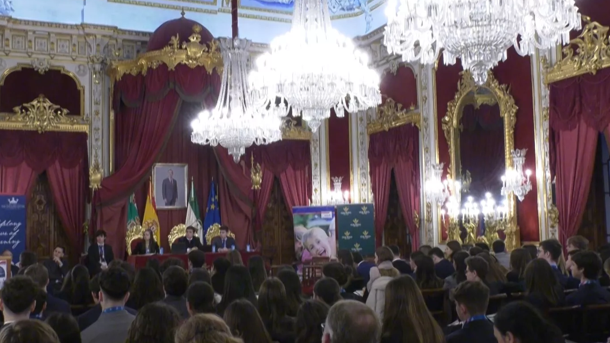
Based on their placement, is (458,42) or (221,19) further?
(221,19)

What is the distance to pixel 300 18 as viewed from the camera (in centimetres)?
748

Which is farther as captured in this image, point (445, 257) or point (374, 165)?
point (374, 165)

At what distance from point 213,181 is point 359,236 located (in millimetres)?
3601

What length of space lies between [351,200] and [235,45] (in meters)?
7.26

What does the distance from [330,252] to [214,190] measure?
3.07m

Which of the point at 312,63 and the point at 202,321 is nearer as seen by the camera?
the point at 202,321

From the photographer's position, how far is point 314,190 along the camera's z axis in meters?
15.7

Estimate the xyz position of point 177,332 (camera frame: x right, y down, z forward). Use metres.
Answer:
(-0.49, 0.61, 2.45)

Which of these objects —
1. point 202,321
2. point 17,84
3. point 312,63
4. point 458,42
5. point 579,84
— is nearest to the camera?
point 202,321

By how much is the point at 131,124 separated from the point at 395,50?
8.40 metres

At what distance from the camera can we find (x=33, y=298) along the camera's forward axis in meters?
3.86

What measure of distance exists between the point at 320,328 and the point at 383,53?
454 inches

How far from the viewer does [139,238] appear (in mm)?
13494

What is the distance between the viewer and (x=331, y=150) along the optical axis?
15.7m

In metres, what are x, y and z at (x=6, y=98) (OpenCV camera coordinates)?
(-6.09, -1.49, 13.09)

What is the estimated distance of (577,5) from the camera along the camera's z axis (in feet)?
31.9

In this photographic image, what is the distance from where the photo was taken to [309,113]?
7617mm

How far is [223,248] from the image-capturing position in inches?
525

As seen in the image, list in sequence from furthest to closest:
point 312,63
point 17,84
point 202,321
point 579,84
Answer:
point 17,84, point 579,84, point 312,63, point 202,321

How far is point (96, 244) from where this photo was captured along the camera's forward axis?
12.1m

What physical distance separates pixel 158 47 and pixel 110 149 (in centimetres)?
241

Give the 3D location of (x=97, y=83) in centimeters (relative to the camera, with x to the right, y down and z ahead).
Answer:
(-444, -188, 1376)
